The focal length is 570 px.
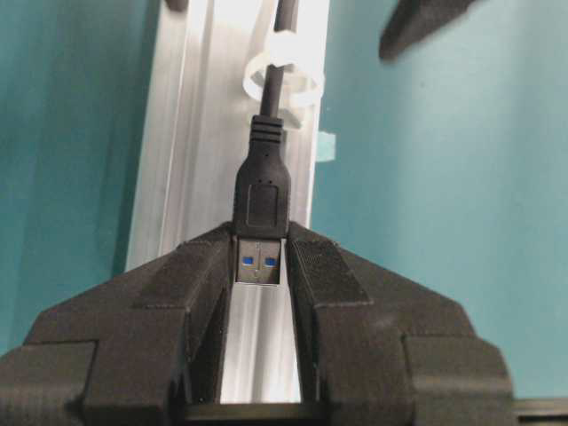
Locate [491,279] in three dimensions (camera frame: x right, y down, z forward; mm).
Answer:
(86, 28, 223)

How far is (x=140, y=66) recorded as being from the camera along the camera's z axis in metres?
0.22

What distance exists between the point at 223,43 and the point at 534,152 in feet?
0.44

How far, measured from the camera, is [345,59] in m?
0.23

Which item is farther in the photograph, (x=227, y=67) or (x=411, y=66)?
(x=411, y=66)

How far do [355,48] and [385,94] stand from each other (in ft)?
0.07

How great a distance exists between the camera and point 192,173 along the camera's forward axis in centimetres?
19.6

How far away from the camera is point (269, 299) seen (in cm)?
19.1

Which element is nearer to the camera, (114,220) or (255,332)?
(255,332)

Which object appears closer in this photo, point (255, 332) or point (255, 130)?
point (255, 130)

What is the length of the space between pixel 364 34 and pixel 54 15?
0.13 meters

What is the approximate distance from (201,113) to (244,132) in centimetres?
1.7

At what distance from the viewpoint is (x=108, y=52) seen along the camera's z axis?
0.733 ft

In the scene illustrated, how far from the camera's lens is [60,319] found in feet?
0.28

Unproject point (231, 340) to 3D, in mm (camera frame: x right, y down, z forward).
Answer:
(-14, 43, 187)

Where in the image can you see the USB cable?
[264,181]

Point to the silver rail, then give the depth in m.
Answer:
(191,159), 0.197 m

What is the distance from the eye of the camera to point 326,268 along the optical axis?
10.8cm

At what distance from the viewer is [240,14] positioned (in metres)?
0.21
